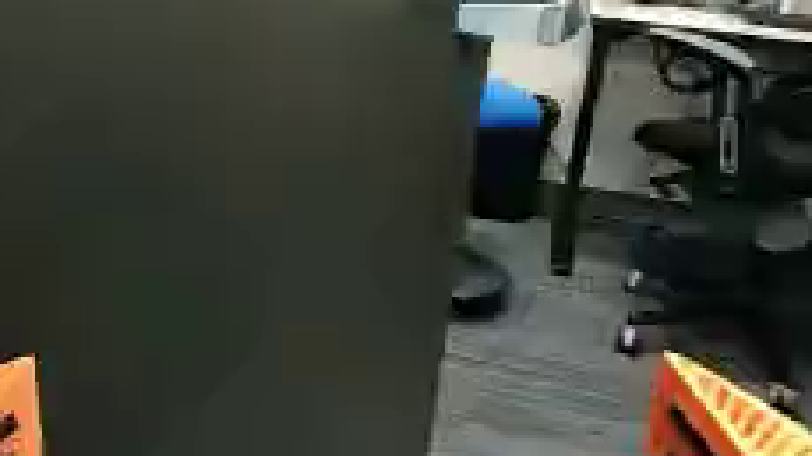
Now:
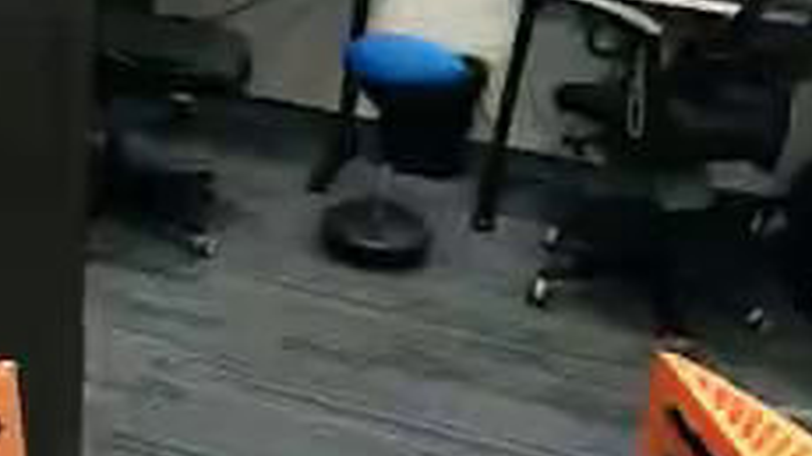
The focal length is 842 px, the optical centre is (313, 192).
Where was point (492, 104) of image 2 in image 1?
[564, 143]
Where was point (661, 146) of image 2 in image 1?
[755, 184]
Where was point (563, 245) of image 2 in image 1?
[647, 289]
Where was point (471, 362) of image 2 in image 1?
[564, 417]
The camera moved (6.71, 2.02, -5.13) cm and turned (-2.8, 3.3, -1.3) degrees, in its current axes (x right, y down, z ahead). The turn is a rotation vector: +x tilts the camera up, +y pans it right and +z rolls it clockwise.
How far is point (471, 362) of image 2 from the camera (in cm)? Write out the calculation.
Match in image 1: (564, 417)
Lens distortion: small
Without the rotation = (564, 417) rotated by (2.8, -3.3, 1.3) degrees = (505, 375)
Disparity in x = 505 − 471 = 34 px
Pixels from centre = 505 − 313 = 192 px
Depth = (focal length × move right − pixels from centre × move ahead) ÷ disparity = (842 × 6.71 − 192 × (-5.13)) ÷ 34 = (5649.82 − (-984.96)) ÷ 34 = 6634.78 ÷ 34 = 195.1 cm
